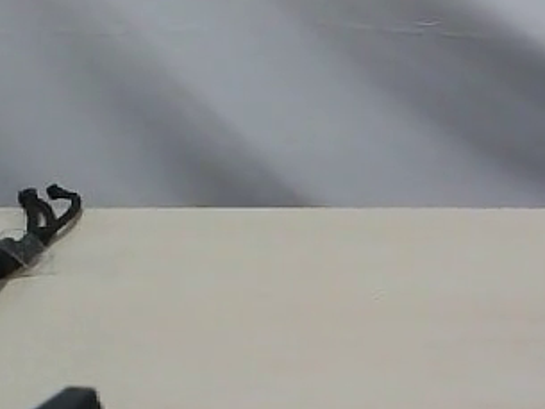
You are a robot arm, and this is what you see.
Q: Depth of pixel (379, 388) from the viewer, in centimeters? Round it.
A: It's 47 centimeters away.
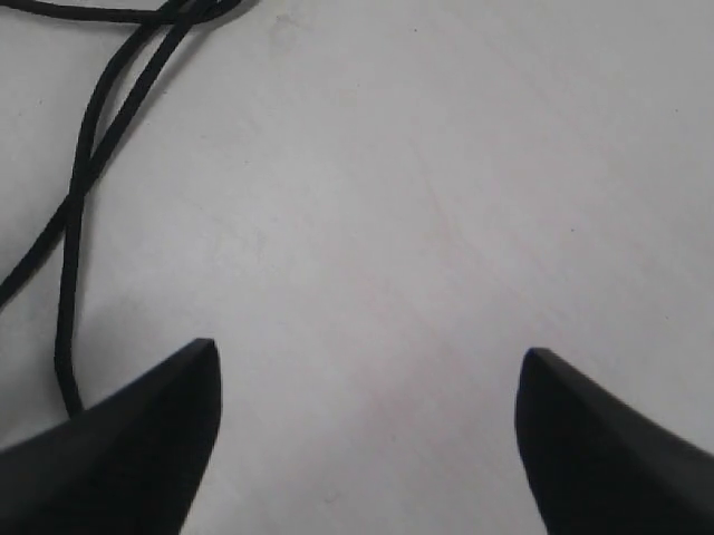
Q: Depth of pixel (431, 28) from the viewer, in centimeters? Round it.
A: It's 30 centimeters away.
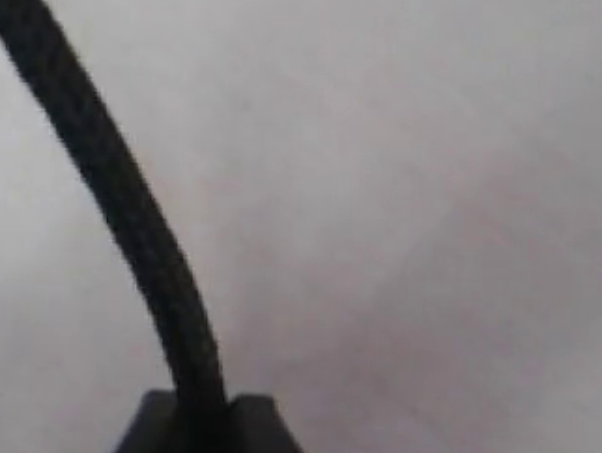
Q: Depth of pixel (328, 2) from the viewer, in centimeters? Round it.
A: It's 14 centimeters away.
